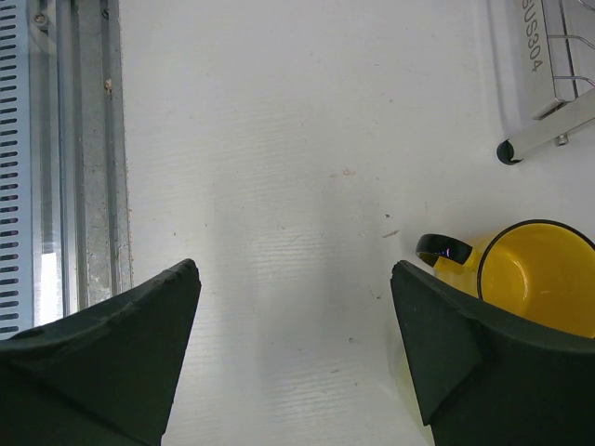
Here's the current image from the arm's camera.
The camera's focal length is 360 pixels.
**Question:** Sweeping right in the camera image, does the gripper travel toward or away from the yellow mug seen at (532, 268)? Answer in JSON.
**Answer:** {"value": "toward"}

**Question:** Which side edge of the image, right or left, would the yellow mug seen at (532, 268) reach first if pushed sideways along the shortest route out? Answer in JSON.
**Answer:** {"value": "right"}

